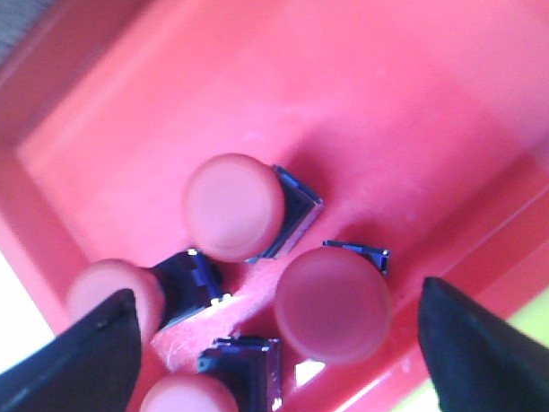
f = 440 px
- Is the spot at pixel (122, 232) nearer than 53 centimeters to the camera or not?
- Yep.
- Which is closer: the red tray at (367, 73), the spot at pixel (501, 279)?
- That's the spot at pixel (501, 279).
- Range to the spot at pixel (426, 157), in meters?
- About 0.216 meters.
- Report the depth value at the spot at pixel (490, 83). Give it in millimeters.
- It's roughly 210 millimeters from the lens.
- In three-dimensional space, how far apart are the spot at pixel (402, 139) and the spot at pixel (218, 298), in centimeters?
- roughly 12.0 centimeters
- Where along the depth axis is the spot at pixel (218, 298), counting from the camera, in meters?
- 0.220 meters, roughly.
